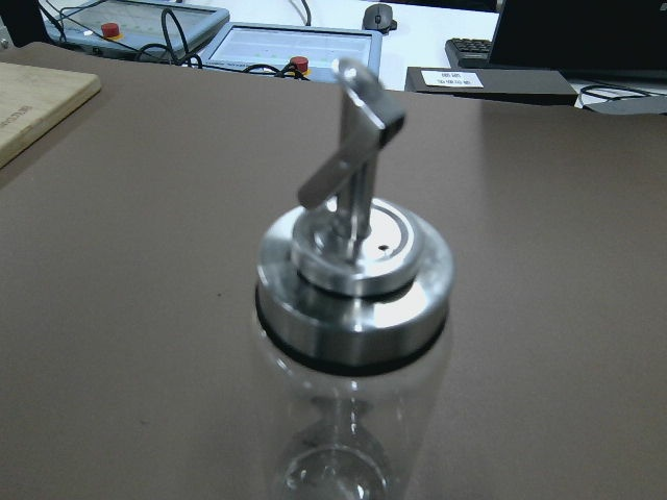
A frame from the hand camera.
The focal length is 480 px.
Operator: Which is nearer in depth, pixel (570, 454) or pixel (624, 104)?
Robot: Closer: pixel (570, 454)
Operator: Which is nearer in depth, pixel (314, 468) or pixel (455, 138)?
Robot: Closer: pixel (314, 468)
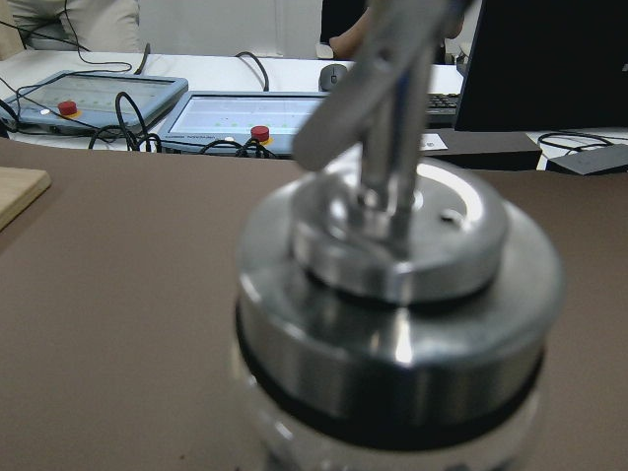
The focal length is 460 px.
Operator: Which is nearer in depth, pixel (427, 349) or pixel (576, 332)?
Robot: Closer: pixel (427, 349)
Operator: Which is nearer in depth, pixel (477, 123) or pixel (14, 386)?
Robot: Closer: pixel (14, 386)
